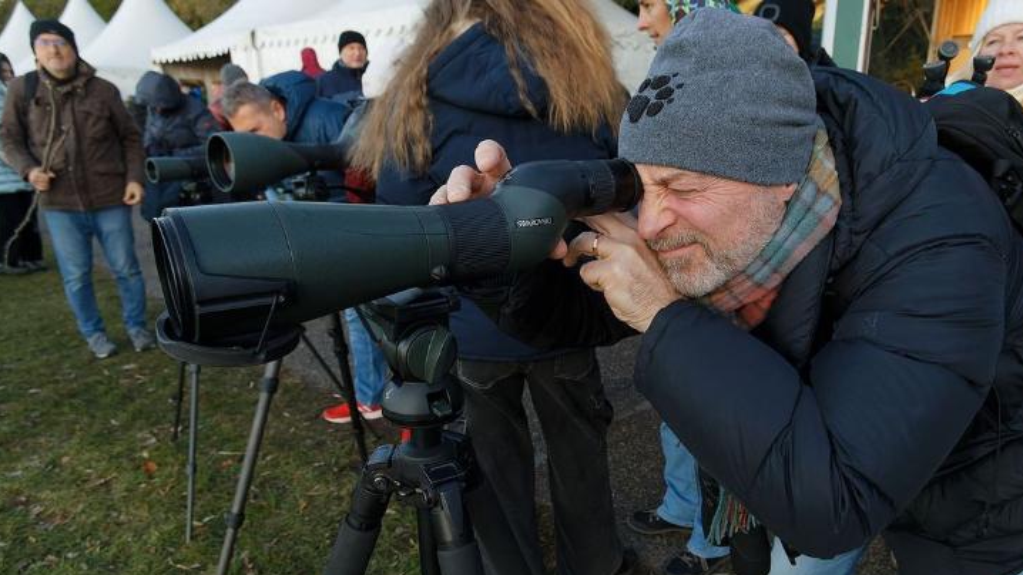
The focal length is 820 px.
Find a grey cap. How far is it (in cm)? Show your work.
Location: (724, 103)
Edges: (633, 97), (814, 108)
Apparent size = √((814 - 633)² + (108 - 97)²) = 181 px
Actual size ≈ 23.2 cm
Distance = focal length · actual size / apparent size = 820 · 23.2 / 181 = 105.1 cm
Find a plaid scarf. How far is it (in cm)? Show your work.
Location: (770, 278)
Edges: (707, 537), (821, 127)
Apparent size = √((821 - 707)² + (537 - 127)²) = 426 px
Actual size ≈ 56.6 cm
Distance = focal length · actual size / apparent size = 820 · 56.6 / 426 = 108.9 cm
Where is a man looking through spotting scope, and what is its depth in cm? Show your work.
Location: (315, 128)
Edges: (272, 77), (375, 416)
Apparent size = √((375 - 272)² + (416 - 77)²) = 354 px
Actual size ≈ 116.2 cm
Distance = focal length · actual size / apparent size = 820 · 116.2 / 354 = 269.2 cm
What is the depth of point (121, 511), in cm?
249.8
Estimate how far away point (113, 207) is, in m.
3.66
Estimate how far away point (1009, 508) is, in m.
1.18
